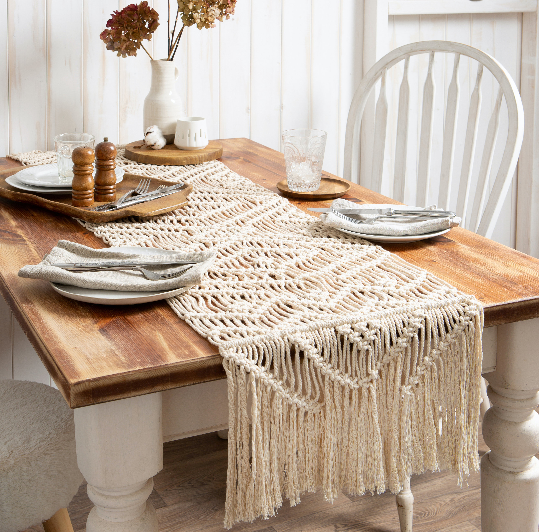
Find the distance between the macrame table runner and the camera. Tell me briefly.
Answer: I'd say 129 centimeters.
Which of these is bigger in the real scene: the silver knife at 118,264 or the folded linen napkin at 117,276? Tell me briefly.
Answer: bigger is the folded linen napkin
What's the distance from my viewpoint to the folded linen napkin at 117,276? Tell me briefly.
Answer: Approximately 140 centimeters.
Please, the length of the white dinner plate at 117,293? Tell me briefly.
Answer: Looks like 19 centimeters.
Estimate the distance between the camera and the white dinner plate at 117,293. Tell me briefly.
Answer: Estimated at 137 centimeters.
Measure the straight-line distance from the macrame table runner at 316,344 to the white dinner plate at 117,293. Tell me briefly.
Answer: It comes to 30 centimeters.
